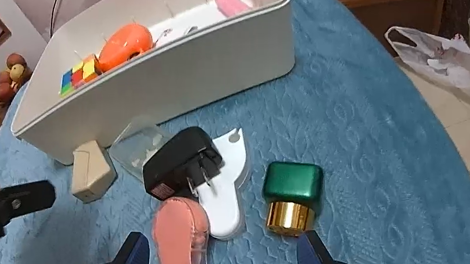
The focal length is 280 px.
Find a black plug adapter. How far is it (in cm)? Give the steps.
Position in the image: (181, 167)
Opposite edges: (153, 198), (211, 140)
Apparent span = sqrt((211 - 153)^2 + (198 - 140)^2) = 82 px
True span: about 6.1 cm
Depth = focal length * true span / apparent span = 280 * 6.1 / 82 = 20.8 cm
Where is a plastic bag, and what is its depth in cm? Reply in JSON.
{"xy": [442, 56], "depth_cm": 87.1}
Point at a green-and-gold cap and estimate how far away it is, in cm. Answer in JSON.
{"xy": [292, 197], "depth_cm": 16.5}
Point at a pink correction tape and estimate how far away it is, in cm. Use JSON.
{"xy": [181, 247], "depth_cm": 17.9}
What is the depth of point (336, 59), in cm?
25.4
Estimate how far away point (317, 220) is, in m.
0.185
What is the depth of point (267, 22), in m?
0.202
